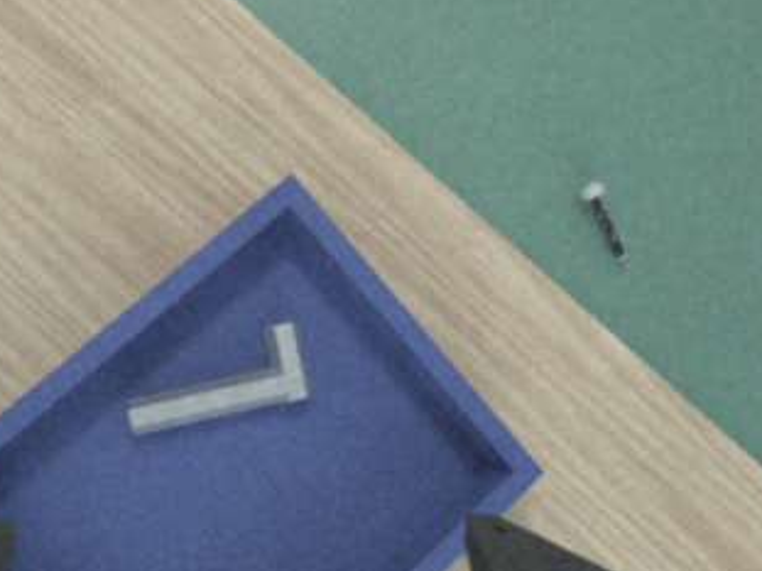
Query: Sideways, where's the hex key near (231,390) compared to the fingertips? (in inches)
Result: Left: 0.3 inches.
Query: Sideways, where's the bolt near (601,216) compared to the fingertips? (in inches)
Result: Right: 3.9 inches.
Query: Sideways, where's the spot at (55,131) compared to the fingertips? (in inches)
Result: Left: 2.3 inches.
Query: Straight-line distance, gripper fingertips to the tray near (243,493)? (in inches)
Result: Approximately 4.2 inches.
